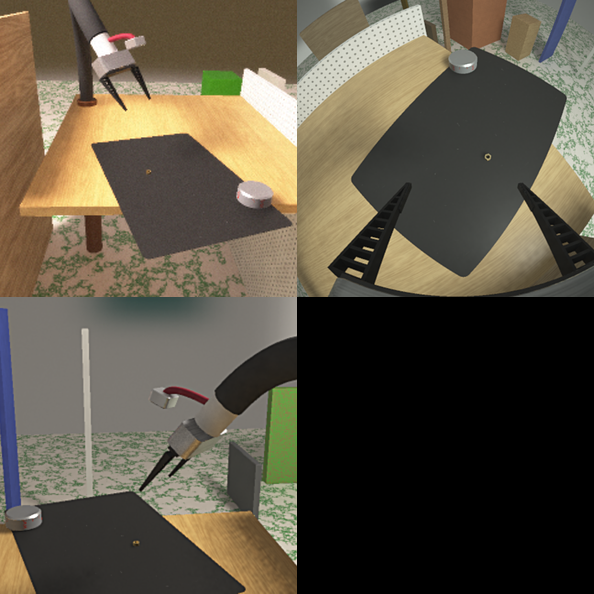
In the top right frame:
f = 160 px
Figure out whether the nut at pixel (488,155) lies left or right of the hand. right
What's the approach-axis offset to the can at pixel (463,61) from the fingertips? around 33 cm
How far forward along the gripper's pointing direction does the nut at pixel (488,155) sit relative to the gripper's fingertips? around 18 cm
